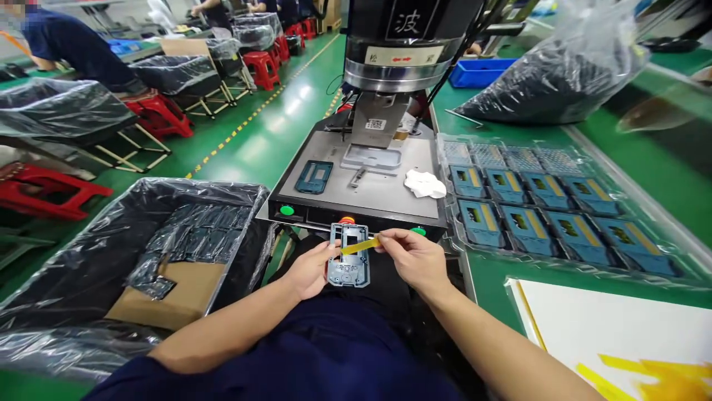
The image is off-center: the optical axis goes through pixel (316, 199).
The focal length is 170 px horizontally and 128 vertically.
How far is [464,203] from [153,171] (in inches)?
91.26

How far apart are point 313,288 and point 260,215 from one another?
0.929ft

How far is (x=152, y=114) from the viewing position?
193.9 cm

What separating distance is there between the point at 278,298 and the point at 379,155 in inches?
18.85

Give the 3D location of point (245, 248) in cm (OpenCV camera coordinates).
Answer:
(-20.5, 18.6, 50.3)

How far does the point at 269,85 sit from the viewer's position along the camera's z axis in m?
2.581

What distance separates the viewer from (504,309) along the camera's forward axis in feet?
1.000

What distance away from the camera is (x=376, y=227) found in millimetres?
386

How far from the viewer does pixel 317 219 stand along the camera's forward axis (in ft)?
1.444

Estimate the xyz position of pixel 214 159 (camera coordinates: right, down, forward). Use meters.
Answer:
(-1.074, -0.552, 1.842)

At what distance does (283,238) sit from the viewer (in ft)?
3.483

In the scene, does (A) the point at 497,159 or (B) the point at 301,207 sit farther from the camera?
(A) the point at 497,159

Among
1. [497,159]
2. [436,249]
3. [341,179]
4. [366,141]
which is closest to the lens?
[436,249]

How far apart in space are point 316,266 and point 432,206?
31.2 cm

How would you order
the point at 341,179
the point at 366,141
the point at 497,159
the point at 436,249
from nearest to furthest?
the point at 436,249, the point at 366,141, the point at 341,179, the point at 497,159

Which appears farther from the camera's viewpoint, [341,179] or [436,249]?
[341,179]

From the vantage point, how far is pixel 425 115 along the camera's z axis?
85.1 centimetres

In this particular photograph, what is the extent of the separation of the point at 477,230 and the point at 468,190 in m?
0.139

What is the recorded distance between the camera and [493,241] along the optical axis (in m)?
0.343

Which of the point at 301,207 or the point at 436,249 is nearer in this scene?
the point at 436,249

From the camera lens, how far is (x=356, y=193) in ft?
1.388

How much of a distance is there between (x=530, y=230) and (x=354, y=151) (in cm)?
45.0

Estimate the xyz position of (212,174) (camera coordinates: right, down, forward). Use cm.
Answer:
(-112.0, -35.6, 187.7)
